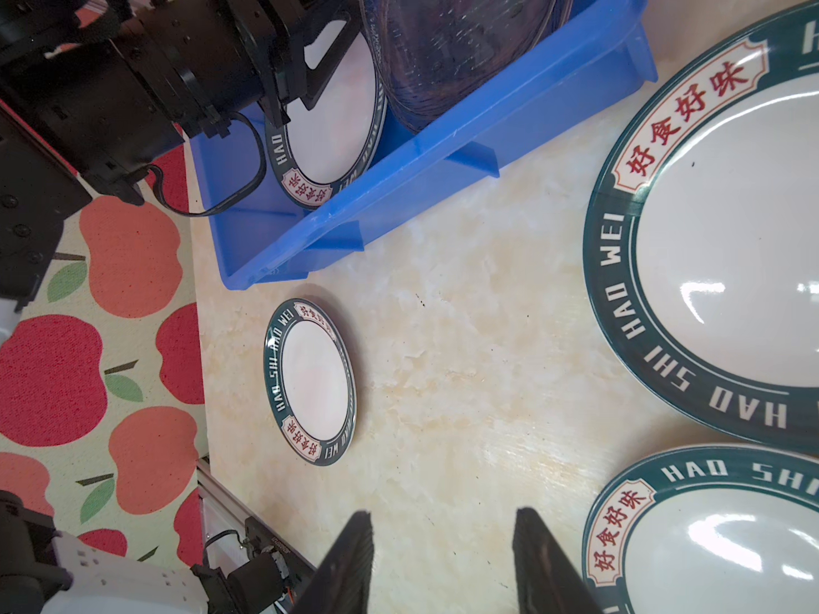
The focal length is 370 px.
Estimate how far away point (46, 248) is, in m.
0.188
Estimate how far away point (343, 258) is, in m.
0.385
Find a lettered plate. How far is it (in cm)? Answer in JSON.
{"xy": [308, 375], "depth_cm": 44.0}
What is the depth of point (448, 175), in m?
0.241
